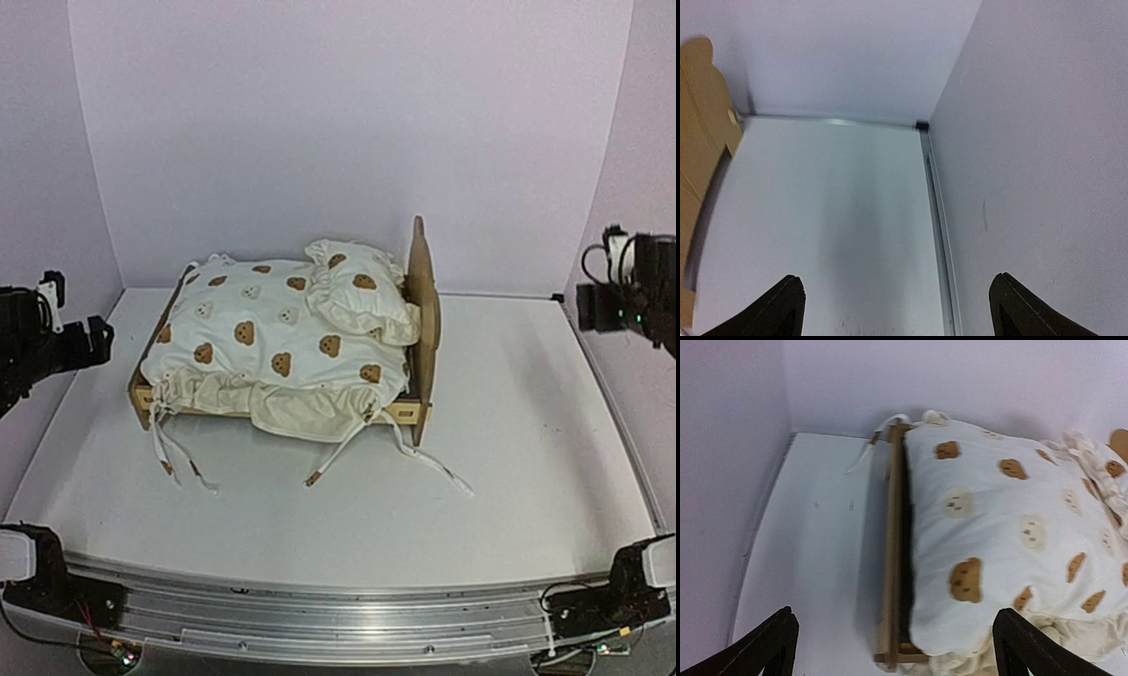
How much farther from the camera is pixel x=925, y=382 than pixel x=944, y=587?
roughly 0.242 meters

Work out how much farther pixel x=911, y=493 lies from the camera than the foot rail at x=893, y=551 does.
roughly 0.044 meters

how far away is pixel x=923, y=652 from the camera in this shot
roughly 0.201 meters

Please estimate how far pixel x=911, y=493 lies from the foot rail at x=893, y=551.
roughly 0.083 meters

